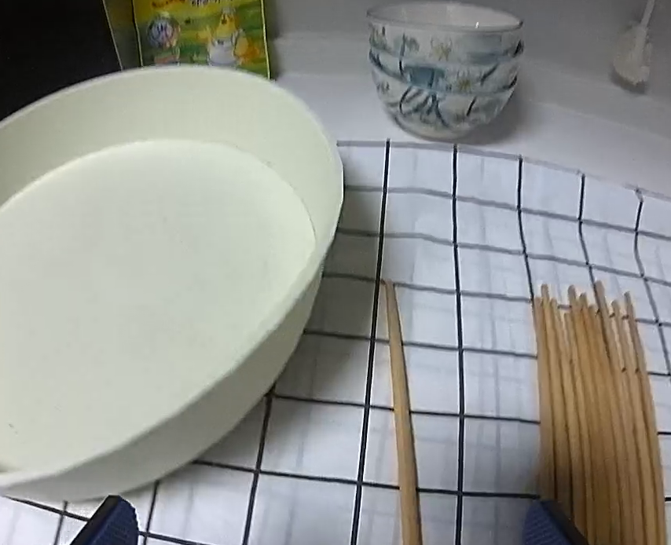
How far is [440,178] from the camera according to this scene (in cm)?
32.6

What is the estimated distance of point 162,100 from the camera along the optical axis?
319mm

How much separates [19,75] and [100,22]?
4.53 inches

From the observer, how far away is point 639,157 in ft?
1.315

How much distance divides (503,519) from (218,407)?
0.139 m

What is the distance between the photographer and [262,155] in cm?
31.2

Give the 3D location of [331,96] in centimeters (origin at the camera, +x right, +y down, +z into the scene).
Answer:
(-0.3, -16.6, 43.1)

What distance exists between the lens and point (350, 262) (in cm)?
28.7

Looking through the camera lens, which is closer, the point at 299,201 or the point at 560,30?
the point at 299,201

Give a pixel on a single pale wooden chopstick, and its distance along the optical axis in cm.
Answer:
(405,483), 20.0 cm

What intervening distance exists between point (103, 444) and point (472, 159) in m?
0.293

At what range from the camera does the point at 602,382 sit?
0.766 ft

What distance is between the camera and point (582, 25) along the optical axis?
38.4 centimetres

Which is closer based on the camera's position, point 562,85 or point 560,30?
point 560,30

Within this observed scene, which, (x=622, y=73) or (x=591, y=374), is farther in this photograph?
(x=622, y=73)

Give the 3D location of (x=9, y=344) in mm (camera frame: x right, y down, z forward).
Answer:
(-183, 32, 223)

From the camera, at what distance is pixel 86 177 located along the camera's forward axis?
315mm

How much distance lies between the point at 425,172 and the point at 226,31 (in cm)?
24.1
